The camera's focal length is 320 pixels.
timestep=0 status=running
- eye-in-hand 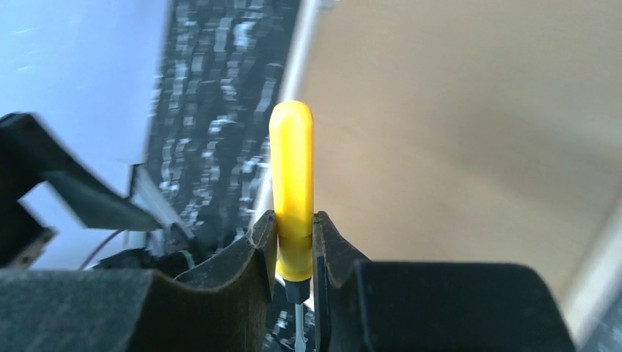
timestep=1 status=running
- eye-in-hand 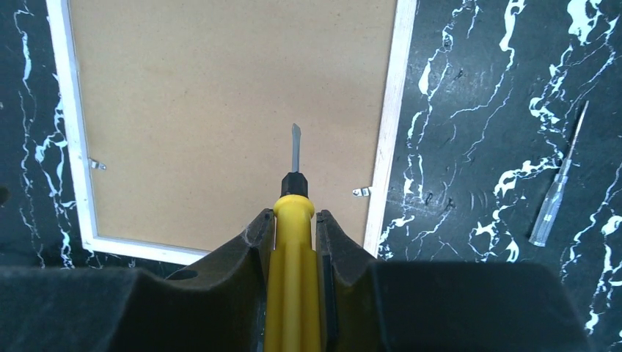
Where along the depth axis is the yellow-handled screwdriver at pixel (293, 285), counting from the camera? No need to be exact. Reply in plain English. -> The camera is separated from the yellow-handled screwdriver at pixel (293, 285) by 0.11 metres.
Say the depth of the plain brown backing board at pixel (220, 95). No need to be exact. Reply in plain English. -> Along the camera's viewing axis, the plain brown backing board at pixel (220, 95) is 0.30 metres out.
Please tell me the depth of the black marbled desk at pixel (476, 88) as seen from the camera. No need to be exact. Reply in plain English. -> The estimated depth of the black marbled desk at pixel (476, 88) from the camera is 0.28 metres.
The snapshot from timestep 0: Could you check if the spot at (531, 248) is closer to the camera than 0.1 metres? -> Nope
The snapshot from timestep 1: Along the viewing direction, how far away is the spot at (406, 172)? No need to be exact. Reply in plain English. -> From the lens, the spot at (406, 172) is about 0.31 metres away.
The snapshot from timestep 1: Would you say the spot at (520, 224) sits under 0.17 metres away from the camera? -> Nope
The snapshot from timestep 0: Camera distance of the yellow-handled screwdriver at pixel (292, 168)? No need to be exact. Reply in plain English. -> The yellow-handled screwdriver at pixel (292, 168) has a depth from the camera of 0.12 metres.
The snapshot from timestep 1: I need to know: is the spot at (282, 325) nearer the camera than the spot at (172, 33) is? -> Yep
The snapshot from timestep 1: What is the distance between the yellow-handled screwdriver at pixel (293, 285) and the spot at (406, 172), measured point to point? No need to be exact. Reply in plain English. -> The distance separating the yellow-handled screwdriver at pixel (293, 285) and the spot at (406, 172) is roughly 0.23 metres.
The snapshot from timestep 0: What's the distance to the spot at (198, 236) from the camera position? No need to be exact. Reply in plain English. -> The distance between the lens and the spot at (198, 236) is 0.58 metres.
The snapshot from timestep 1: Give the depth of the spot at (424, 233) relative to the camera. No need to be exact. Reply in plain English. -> The depth of the spot at (424, 233) is 0.33 metres.
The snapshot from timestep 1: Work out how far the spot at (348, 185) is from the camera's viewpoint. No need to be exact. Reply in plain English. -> From where the picture was taken, the spot at (348, 185) is about 0.31 metres away.
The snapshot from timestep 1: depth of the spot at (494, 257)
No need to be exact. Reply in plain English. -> In camera coordinates, the spot at (494, 257) has a depth of 0.32 metres.
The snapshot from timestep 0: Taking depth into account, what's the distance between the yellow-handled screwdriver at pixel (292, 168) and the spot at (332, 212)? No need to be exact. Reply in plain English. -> The straight-line distance between the yellow-handled screwdriver at pixel (292, 168) and the spot at (332, 212) is 0.24 metres.
